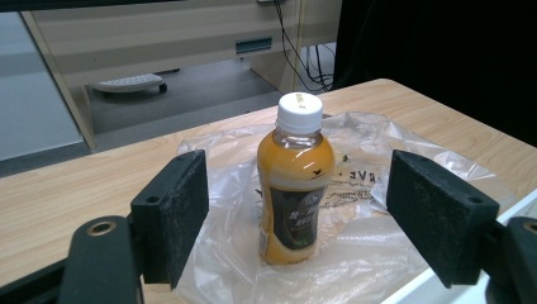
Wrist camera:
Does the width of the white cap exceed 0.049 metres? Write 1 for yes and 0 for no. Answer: 0
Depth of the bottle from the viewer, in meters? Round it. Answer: 0.19
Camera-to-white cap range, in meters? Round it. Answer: 0.17
